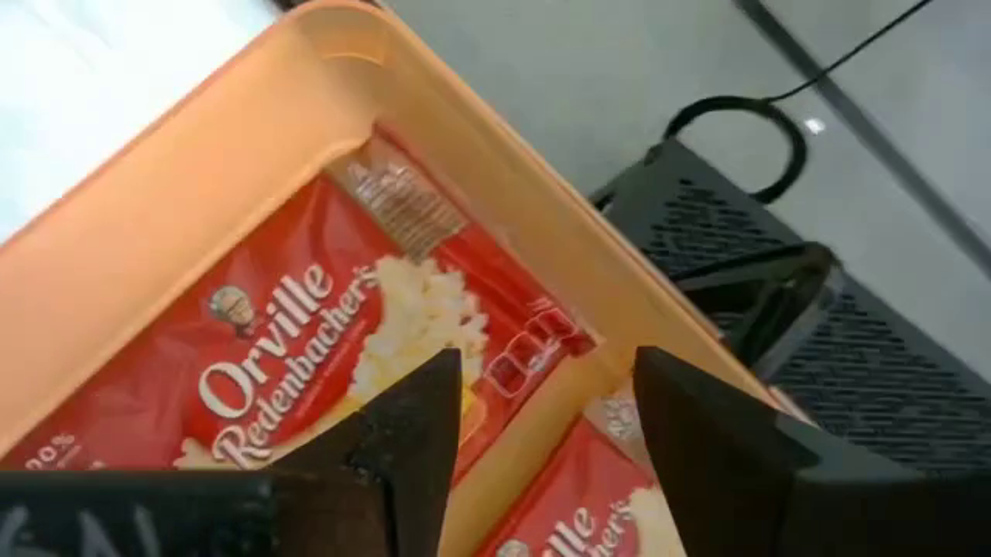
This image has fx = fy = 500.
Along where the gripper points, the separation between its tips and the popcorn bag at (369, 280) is 5.4 cm.
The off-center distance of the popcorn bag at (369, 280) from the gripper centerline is 5.2 cm to the left.
